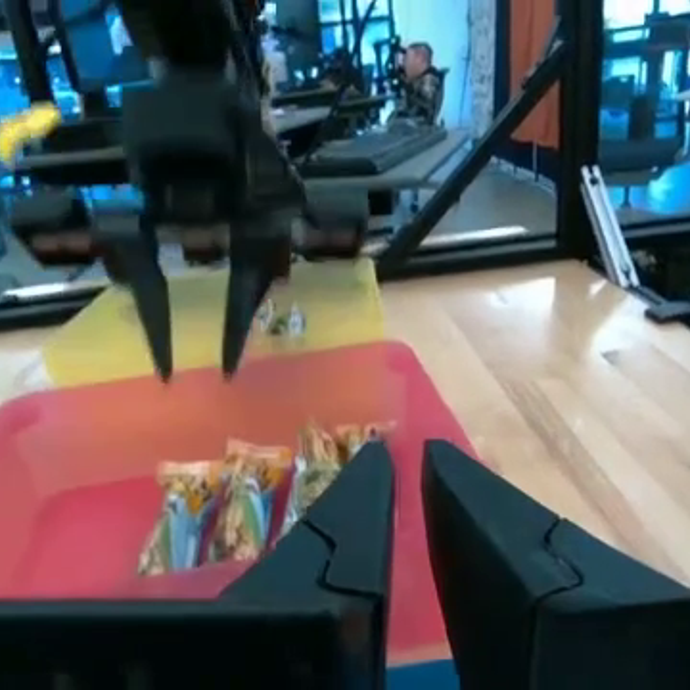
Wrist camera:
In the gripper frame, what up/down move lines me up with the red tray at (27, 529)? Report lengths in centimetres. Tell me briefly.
Move 16.7 centimetres down.
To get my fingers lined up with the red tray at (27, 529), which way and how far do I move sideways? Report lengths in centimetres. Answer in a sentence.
The left/right displacement of the red tray at (27, 529) relative to the tool tip is 19.6 centimetres left.
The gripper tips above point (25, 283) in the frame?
No.
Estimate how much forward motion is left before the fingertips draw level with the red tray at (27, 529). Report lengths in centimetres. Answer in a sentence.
Ignoring sideways offset, the red tray at (27, 529) is ahead of the fingertips along the tool axis by 20.8 centimetres.
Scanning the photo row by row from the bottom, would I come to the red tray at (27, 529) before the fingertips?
Yes.
